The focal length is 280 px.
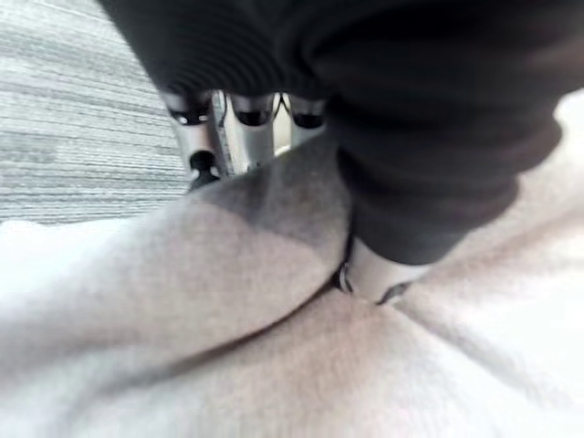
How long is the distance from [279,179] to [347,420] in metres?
0.069

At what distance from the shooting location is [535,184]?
8.9 centimetres

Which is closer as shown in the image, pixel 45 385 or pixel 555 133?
pixel 555 133

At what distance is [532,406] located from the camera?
0.286ft

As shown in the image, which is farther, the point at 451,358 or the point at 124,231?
the point at 451,358

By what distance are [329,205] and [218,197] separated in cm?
3.3

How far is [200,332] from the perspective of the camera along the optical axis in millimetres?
80

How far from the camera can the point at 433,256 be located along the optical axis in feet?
0.259

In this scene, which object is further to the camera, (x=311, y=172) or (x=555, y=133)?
(x=311, y=172)

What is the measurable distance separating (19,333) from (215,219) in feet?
0.182

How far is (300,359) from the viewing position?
8.6cm

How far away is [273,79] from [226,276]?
0.050 metres

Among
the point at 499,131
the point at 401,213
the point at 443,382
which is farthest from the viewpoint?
the point at 443,382

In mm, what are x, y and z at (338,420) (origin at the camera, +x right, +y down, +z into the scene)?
(11, 53, 76)

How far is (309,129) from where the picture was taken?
0.097 metres

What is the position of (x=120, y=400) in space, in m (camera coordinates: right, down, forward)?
(-0.049, 0.048, 0.076)

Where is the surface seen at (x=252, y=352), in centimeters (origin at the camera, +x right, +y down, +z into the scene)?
(-1.5, 3.9, 8.7)

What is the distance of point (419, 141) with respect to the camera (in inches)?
1.93

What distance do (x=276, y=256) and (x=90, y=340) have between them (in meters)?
0.051

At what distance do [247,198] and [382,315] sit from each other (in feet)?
0.228

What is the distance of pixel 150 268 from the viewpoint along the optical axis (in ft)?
0.232

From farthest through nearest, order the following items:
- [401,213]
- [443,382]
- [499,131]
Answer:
[443,382] > [401,213] > [499,131]

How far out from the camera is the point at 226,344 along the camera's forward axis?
3.35 inches
